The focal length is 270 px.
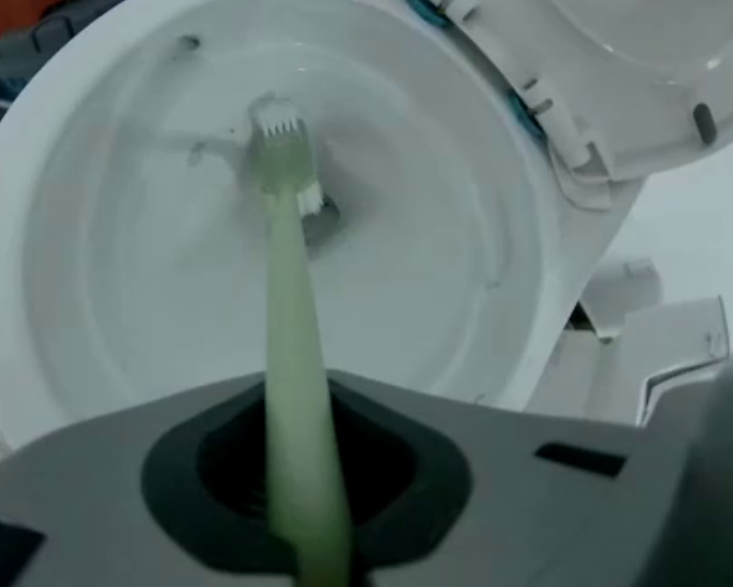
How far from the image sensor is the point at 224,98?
0.499 feet

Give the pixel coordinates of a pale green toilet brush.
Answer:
(290, 305)

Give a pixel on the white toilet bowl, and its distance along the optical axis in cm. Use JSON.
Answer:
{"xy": [128, 269], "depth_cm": 12.8}

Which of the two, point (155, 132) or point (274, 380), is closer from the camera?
point (274, 380)

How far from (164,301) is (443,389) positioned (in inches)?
8.30

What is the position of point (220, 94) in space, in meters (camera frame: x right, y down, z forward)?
(-0.104, -0.150, 0.149)

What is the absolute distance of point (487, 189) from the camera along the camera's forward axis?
0.780 ft

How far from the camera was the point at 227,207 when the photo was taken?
0.181m

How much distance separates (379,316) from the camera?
23.5 centimetres

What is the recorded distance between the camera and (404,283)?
0.811 ft

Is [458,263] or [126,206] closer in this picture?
[126,206]

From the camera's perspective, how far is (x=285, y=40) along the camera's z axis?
15.3 cm

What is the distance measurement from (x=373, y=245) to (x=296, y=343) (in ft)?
0.495

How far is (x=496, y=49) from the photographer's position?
0.569 ft

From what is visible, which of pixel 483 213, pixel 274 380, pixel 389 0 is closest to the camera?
pixel 274 380

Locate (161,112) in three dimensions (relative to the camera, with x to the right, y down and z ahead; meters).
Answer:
(-0.134, -0.120, 0.121)

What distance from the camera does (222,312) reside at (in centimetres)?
17.9

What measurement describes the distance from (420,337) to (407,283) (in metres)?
0.048

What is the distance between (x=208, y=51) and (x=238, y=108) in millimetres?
52
